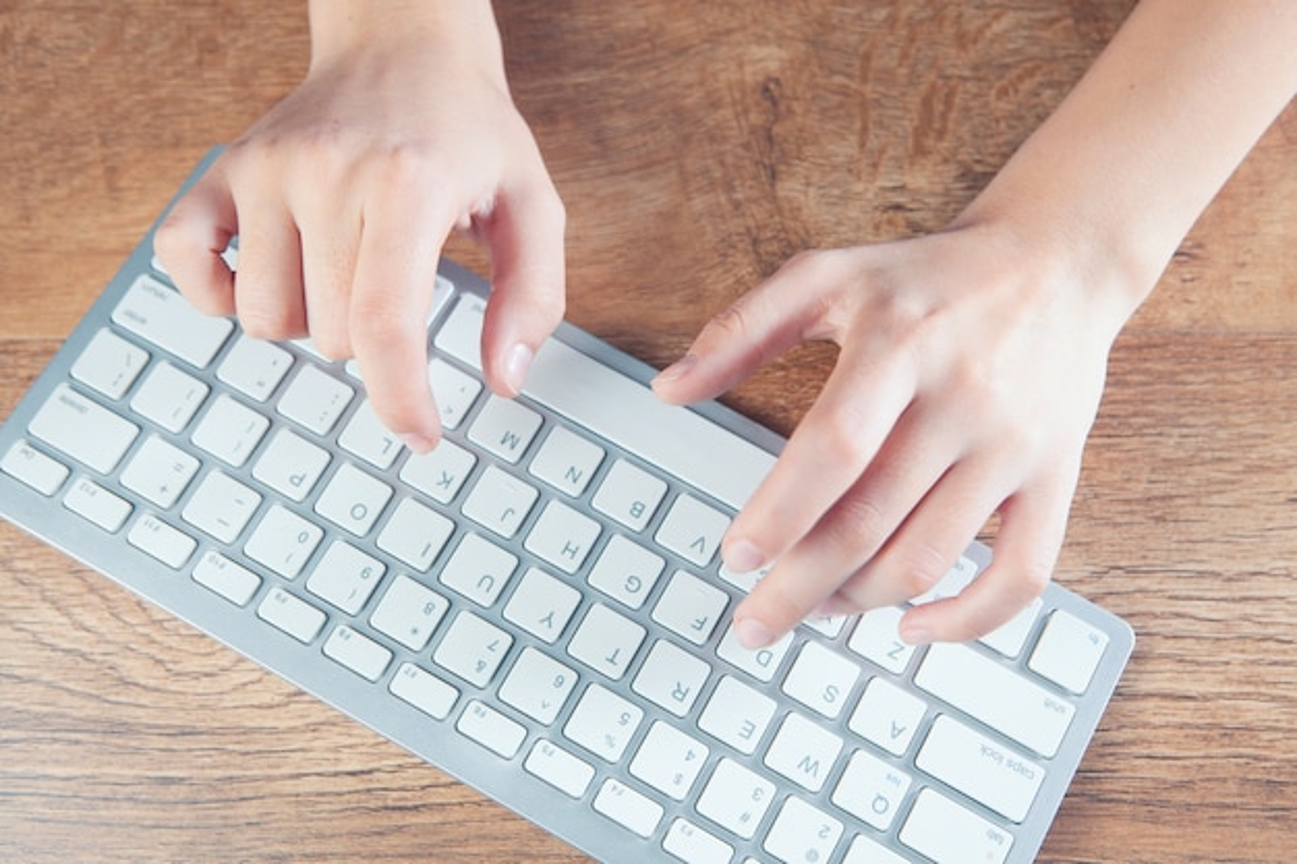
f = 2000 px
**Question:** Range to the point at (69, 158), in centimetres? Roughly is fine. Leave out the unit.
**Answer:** 58

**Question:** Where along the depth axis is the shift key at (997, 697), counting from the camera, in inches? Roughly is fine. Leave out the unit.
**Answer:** 20

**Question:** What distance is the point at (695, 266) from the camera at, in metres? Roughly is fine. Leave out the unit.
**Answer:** 0.56

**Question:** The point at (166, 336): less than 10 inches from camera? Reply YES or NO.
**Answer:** NO

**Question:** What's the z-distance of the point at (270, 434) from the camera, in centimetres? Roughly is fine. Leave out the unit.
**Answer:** 54

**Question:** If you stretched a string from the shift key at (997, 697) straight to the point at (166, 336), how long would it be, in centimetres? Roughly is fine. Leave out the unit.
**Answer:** 24

